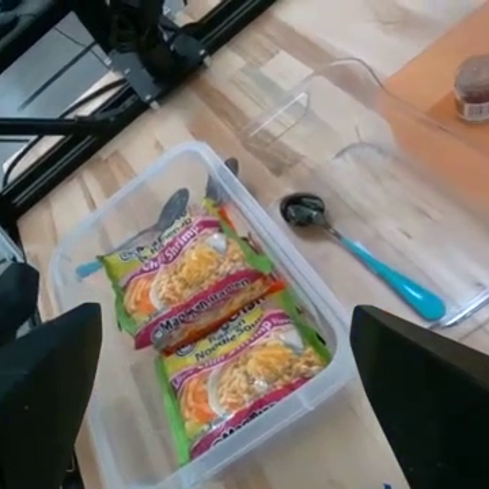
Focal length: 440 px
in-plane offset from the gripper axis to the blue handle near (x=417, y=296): 18.8cm right / 11.8cm down
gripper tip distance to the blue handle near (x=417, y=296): 33.0cm
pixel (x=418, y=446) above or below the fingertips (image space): below
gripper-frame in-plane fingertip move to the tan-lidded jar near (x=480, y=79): 25.5cm right / 5.8cm up
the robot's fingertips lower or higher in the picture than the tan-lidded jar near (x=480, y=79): lower
